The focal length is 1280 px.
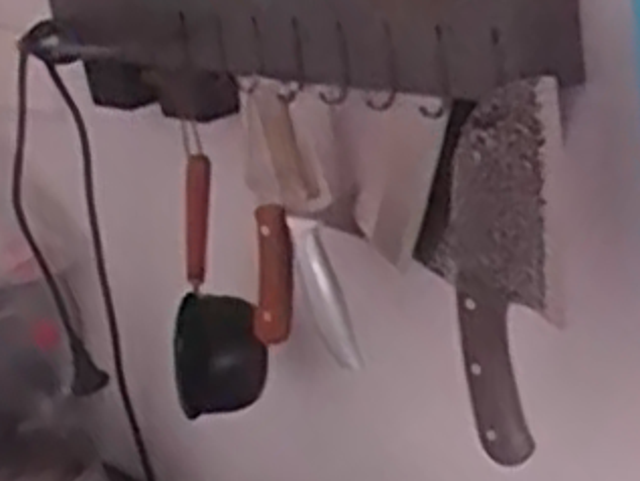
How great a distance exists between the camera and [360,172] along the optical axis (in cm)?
79.9

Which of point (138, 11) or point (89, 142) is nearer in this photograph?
point (138, 11)

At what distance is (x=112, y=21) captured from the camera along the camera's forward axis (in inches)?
36.87

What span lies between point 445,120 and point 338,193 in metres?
0.126

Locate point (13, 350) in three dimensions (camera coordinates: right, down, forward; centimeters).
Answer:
(-29.1, 10.4, 123.2)

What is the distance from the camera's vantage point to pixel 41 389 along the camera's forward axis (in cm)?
120.5

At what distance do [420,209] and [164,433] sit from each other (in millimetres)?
482

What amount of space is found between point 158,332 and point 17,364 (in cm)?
16.2

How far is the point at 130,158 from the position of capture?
107.2 cm

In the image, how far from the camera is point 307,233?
0.827 meters

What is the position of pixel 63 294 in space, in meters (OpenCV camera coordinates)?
(-0.233, 0.049, 1.179)

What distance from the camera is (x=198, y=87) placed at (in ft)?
3.054

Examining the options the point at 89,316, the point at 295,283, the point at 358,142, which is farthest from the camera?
the point at 89,316

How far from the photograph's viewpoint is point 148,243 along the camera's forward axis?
1.094 metres

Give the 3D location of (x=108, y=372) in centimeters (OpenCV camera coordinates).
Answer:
(-18.9, 11.8, 115.4)

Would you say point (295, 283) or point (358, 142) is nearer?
point (358, 142)

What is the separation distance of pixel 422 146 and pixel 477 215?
2.41 inches

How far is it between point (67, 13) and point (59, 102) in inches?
3.78

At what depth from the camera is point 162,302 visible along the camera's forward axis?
1.130 m

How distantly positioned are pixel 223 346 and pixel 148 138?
0.218 metres

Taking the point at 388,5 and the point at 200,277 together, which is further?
the point at 200,277

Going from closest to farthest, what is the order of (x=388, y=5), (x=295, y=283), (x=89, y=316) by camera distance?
(x=388, y=5) < (x=295, y=283) < (x=89, y=316)

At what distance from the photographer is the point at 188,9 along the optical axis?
89.1 cm
